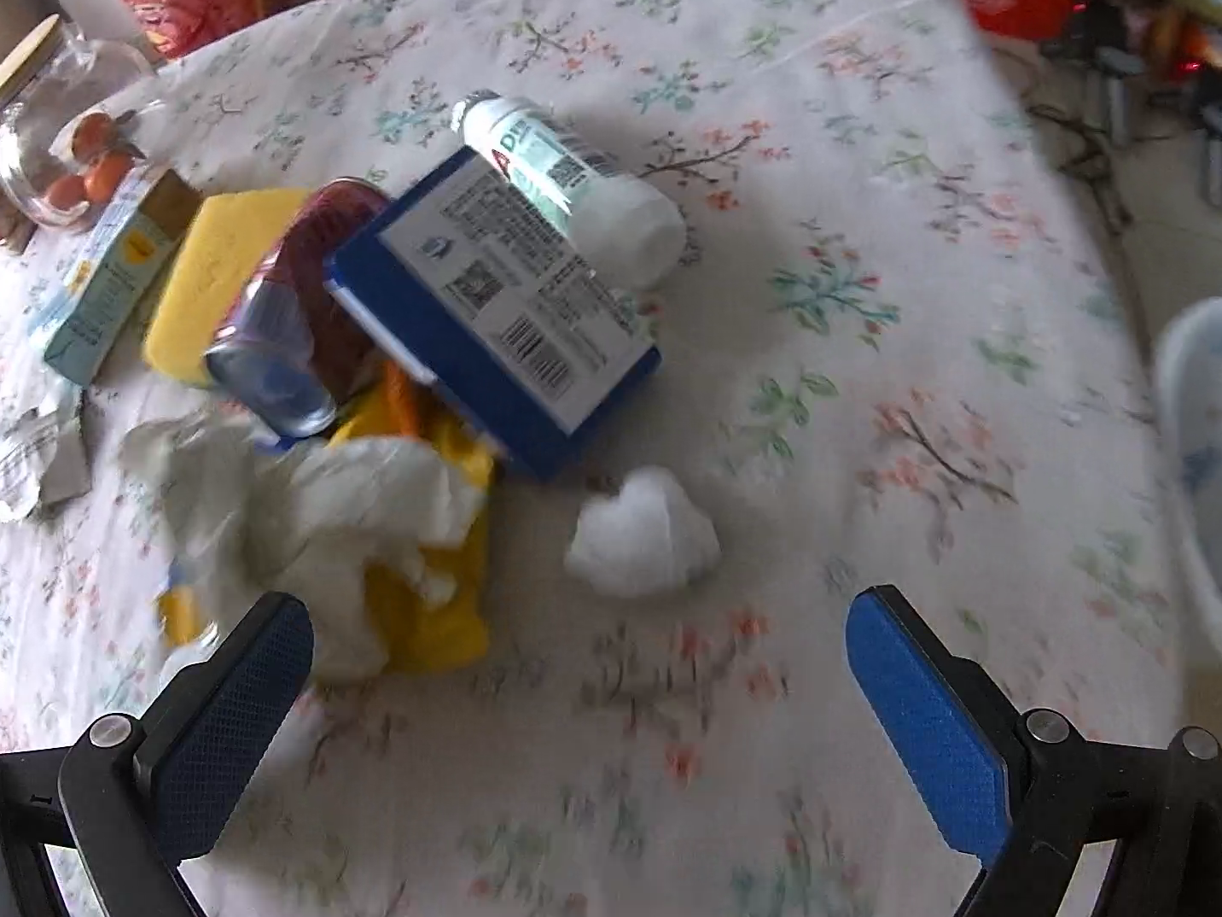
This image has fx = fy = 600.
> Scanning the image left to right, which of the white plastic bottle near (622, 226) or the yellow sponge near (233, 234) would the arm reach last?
The white plastic bottle.
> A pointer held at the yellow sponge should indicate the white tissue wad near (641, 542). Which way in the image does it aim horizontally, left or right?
Right.
